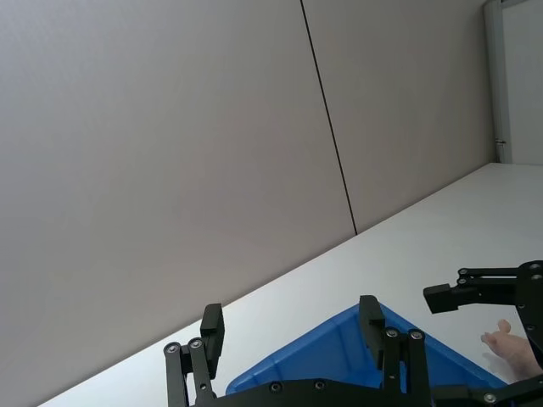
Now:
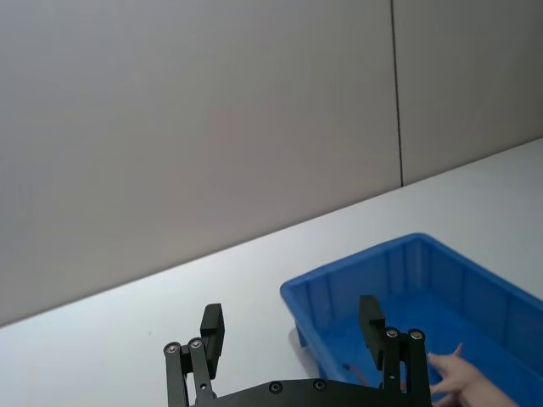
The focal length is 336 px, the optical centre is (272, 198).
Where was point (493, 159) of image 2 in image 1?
[437, 196]
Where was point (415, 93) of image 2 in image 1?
[352, 145]
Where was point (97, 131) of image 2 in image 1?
[18, 228]
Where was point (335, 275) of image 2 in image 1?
[285, 364]
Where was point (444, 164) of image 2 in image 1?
[392, 206]
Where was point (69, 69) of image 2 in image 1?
out of view
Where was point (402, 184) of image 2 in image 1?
[356, 231]
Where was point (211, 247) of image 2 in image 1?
[163, 331]
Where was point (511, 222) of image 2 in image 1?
[460, 265]
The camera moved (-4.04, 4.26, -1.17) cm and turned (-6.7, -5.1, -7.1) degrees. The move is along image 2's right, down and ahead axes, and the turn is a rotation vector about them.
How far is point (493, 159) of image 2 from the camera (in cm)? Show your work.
Same point in image 1: (437, 196)
Lens distortion: small
Without the rotation = (437, 196) rotated by (6.7, 5.1, 7.1) degrees = (478, 179)
Disparity in y = 179 - 159 = 20 px
Pixels from centre = 179 - 198 = -19 px
Depth = (focal length × move down - pixels from centre × move ahead) / disparity = (336 × 4.26 - (-19) × (-1.17)) / 20 = (1431.36 - 22.23) / 20 = 1409.13 / 20 = 70.5 cm
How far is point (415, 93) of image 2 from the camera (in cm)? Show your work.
Same point in image 1: (352, 145)
Lens distortion: small
Without the rotation = (352, 145) rotated by (6.7, 5.1, 7.1) degrees = (396, 115)
Disparity in y = 115 - 93 = 22 px
Pixels from centre = 115 - 198 = -83 px
Depth = (focal length × move down - pixels from centre × move ahead) / disparity = (336 × 4.26 - (-83) × (-1.17)) / 22 = (1431.36 - 97.11) / 22 = 1334.25 / 22 = 60.6 cm
